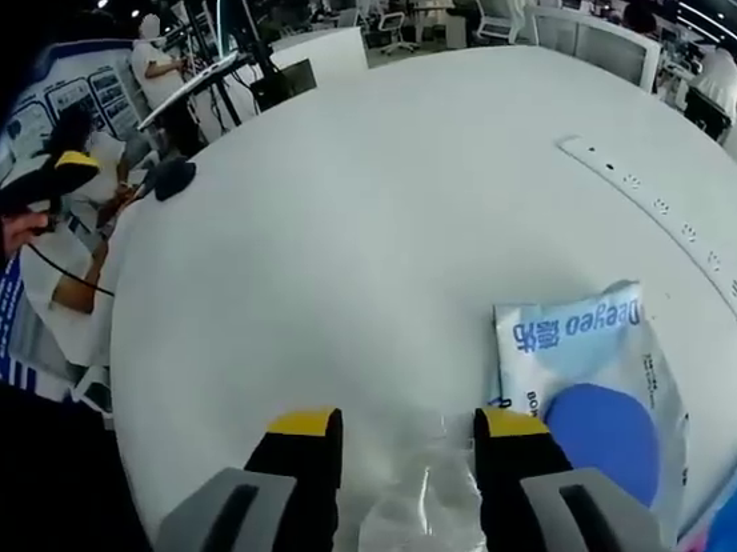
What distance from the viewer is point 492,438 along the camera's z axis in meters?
0.080

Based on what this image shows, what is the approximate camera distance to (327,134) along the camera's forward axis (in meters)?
0.351

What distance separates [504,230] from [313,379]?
0.180 metres

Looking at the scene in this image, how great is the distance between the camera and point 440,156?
0.887 feet

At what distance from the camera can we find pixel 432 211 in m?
0.229

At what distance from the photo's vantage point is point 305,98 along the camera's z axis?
47.6 centimetres

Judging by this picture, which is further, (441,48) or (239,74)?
(441,48)

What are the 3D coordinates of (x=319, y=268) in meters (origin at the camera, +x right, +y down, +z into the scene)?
(-0.039, -0.006, 0.222)

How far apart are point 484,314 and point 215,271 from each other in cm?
24.6

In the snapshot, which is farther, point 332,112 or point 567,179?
point 332,112

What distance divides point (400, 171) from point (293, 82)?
1.869 metres

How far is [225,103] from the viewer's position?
1269mm

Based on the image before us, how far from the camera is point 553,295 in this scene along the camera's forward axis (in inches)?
6.49

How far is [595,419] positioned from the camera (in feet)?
0.334

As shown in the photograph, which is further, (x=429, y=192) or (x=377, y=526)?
(x=429, y=192)

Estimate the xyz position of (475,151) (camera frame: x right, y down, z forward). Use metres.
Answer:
(0.111, -0.135, 0.266)

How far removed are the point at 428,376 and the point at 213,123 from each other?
6.916ft

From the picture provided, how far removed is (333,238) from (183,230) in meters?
0.237

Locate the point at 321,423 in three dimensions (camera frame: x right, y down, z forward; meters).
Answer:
(-0.018, 0.051, 0.089)

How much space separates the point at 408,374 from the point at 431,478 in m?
0.065

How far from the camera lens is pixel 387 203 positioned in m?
0.246

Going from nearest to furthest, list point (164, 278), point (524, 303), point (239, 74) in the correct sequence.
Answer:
point (524, 303) → point (164, 278) → point (239, 74)

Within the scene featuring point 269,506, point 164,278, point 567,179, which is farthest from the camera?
point 164,278
